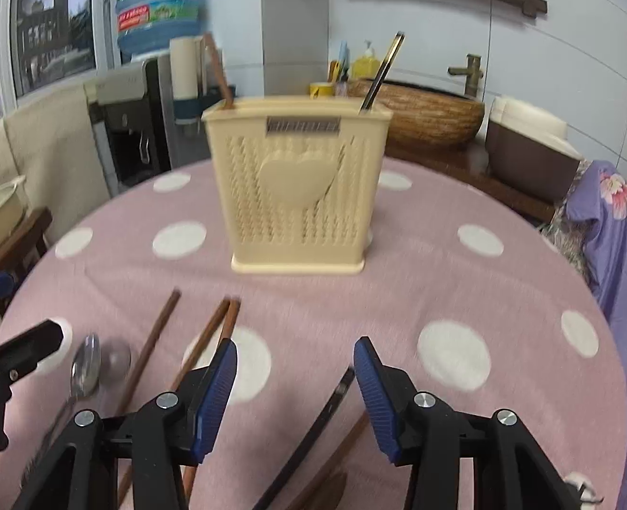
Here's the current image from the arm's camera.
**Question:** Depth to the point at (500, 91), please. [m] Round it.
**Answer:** 0.72 m

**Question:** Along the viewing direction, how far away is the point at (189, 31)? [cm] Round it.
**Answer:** 61 cm

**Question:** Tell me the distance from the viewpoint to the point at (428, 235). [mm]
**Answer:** 342 mm

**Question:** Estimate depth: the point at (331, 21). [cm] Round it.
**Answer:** 84 cm

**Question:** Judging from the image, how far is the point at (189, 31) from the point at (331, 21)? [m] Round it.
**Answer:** 0.54 m

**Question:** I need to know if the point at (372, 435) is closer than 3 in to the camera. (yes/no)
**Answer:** no

